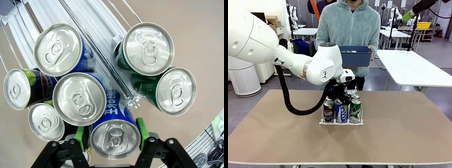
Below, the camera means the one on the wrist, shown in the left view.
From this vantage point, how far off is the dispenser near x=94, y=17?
around 23.2 cm

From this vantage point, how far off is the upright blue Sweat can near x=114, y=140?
around 10.9 cm

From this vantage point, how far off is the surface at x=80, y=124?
around 11.5 cm

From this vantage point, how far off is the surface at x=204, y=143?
around 45.8 cm

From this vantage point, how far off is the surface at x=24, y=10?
around 21.8 cm

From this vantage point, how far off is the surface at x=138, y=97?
around 26.1 cm

